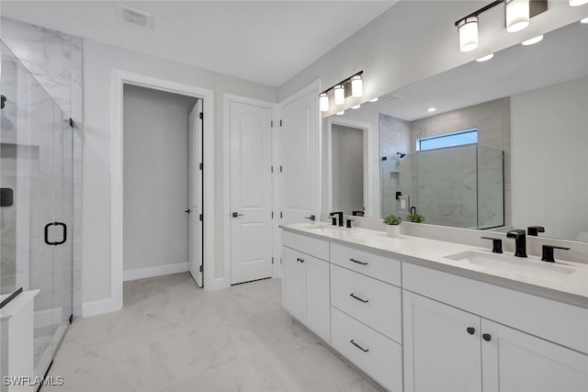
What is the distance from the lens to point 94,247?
2.58 m

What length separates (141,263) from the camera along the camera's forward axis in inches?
144

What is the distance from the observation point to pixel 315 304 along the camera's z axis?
200 cm

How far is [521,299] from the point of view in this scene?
93cm

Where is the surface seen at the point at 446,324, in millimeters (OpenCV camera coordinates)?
(671, 568, 1155)

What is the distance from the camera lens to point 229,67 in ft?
10.3

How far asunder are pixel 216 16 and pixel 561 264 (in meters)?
2.84

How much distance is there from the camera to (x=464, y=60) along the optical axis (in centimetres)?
163

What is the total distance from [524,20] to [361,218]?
164 cm

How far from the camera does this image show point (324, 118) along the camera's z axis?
278 centimetres

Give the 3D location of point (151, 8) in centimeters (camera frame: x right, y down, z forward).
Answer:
(-117, -154, 215)

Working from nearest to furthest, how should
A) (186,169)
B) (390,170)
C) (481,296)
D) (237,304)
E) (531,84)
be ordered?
(481,296) < (531,84) < (390,170) < (237,304) < (186,169)

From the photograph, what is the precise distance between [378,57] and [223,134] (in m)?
1.95

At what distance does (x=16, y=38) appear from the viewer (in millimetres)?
2266

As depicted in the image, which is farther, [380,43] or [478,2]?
[380,43]

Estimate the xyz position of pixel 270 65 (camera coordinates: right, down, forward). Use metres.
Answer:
(-0.28, -1.54, 3.08)

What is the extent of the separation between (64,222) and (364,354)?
258cm

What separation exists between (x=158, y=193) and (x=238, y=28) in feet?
8.17

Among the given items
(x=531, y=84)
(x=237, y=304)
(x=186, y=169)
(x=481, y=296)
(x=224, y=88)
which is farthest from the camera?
(x=186, y=169)

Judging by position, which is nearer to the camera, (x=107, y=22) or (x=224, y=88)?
(x=107, y=22)

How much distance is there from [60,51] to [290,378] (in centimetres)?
338

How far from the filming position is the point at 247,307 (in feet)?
8.93
